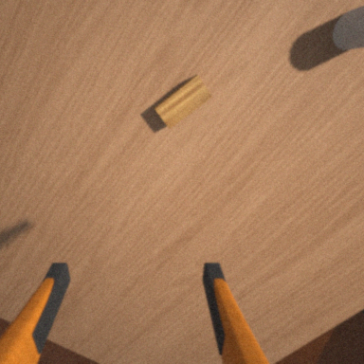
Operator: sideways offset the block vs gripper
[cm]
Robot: Right 4.1 centimeters
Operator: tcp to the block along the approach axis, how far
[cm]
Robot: 19.9 centimeters
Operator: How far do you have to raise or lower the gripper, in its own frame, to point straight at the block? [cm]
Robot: Up 5.8 centimeters
